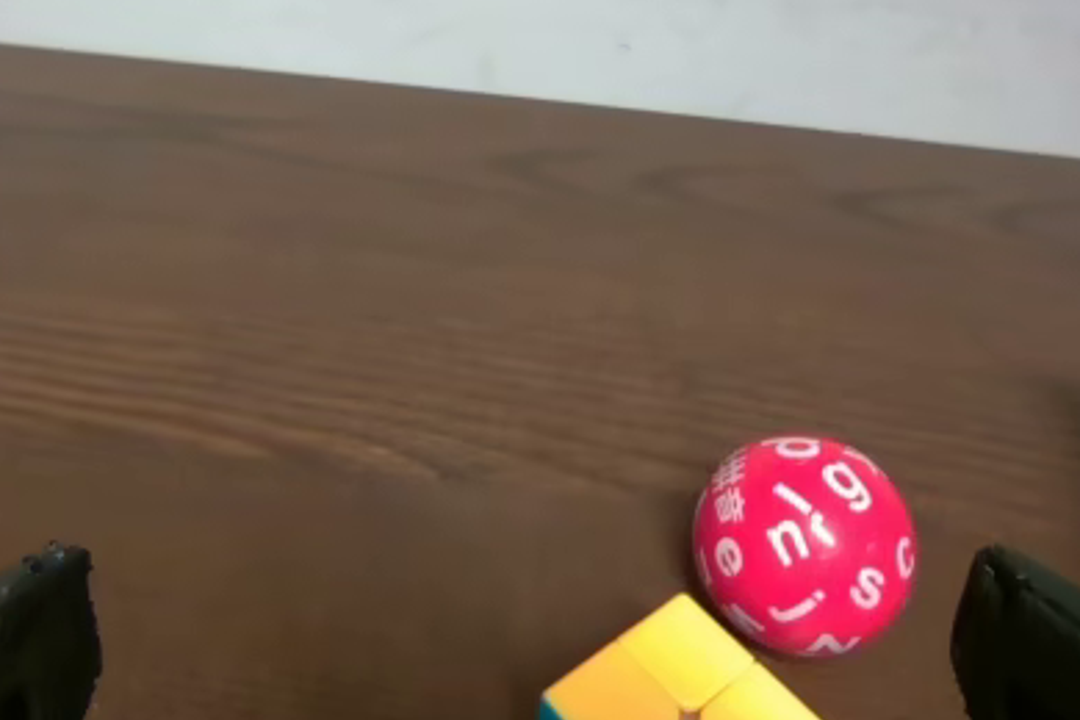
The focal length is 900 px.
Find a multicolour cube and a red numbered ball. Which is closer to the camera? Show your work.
Multicolour cube: at (668, 707), depth ≈ 20.7 cm
Red numbered ball: at (804, 544), depth ≈ 24.5 cm
Comparison: 20.7 < 24.5
Answer: multicolour cube
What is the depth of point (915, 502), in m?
0.334
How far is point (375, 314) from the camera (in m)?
0.405
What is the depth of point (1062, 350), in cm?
42.1
